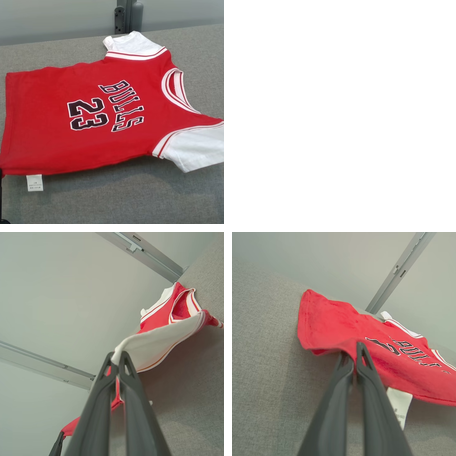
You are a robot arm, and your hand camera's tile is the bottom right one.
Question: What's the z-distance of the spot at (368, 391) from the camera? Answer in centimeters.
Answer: 7.0 centimeters from the camera.

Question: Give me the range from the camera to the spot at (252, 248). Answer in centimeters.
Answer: Depth: 59.0 centimeters.

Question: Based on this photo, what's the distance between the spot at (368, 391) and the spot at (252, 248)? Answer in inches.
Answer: I'd say 29.9 inches.

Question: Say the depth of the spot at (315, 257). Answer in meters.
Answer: It's about 0.625 meters away.

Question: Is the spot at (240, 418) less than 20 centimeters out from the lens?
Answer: Yes

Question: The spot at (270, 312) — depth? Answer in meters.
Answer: Depth: 0.259 meters.

